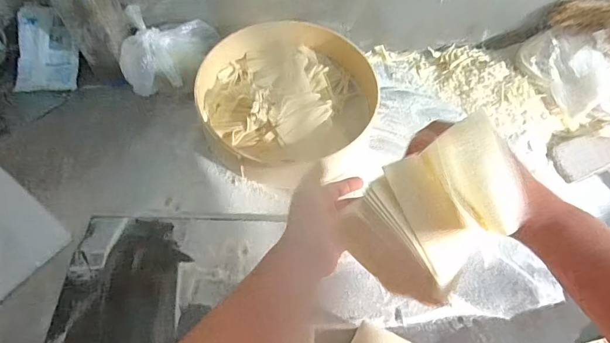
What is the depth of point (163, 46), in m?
0.609
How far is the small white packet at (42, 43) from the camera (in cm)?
67.6
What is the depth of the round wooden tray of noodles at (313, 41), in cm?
64.4
